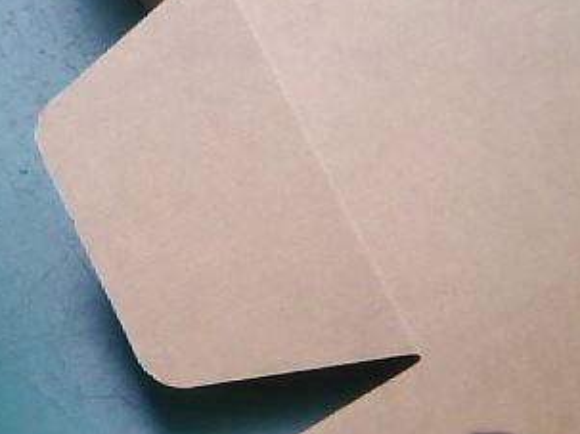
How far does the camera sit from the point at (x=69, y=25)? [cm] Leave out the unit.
49.0

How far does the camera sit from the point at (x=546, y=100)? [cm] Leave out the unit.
37.8

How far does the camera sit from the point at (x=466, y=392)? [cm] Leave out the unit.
35.9

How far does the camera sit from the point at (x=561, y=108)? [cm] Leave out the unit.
37.8

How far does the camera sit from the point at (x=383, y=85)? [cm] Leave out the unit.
37.3

